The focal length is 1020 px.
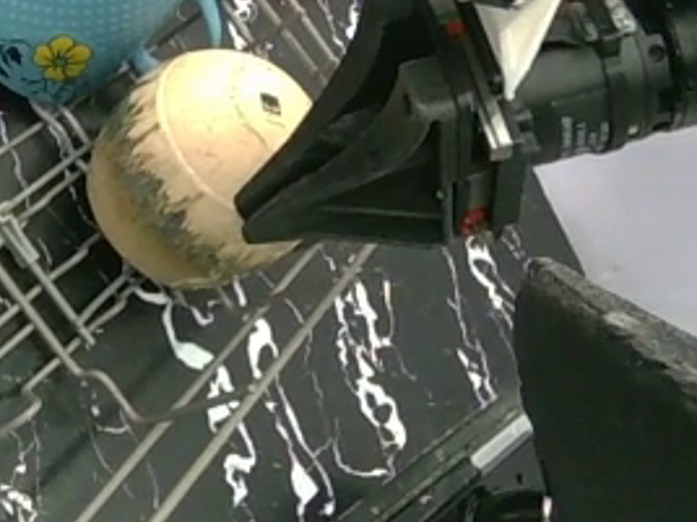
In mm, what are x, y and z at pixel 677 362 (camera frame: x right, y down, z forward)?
(32, 10, 106)

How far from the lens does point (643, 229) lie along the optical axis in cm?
79.5

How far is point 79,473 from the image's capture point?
16.89 inches

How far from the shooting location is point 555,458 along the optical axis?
0.448ft

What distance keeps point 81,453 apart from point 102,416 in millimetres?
19

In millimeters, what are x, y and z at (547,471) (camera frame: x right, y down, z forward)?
(26, 27, 141)

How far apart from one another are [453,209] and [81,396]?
184mm

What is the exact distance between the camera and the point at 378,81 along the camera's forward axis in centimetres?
35.7

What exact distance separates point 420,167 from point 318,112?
0.148ft

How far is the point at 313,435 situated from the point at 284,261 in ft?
0.304

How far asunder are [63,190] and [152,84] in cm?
7.5

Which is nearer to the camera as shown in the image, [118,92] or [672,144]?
[118,92]

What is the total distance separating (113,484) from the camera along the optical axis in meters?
0.409

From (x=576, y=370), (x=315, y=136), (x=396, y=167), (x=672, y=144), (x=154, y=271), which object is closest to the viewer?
(x=576, y=370)

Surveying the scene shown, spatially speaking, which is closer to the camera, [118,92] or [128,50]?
[128,50]

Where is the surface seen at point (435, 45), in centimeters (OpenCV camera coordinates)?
(2.7, -6.8, 32.4)

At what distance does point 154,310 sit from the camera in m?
0.483

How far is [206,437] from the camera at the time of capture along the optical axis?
484mm

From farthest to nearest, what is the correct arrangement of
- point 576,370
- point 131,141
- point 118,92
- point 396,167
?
point 118,92, point 131,141, point 396,167, point 576,370

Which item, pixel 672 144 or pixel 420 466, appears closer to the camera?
pixel 420 466

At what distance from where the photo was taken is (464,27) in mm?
321

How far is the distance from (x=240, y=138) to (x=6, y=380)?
13.9cm

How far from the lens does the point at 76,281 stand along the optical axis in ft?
1.493
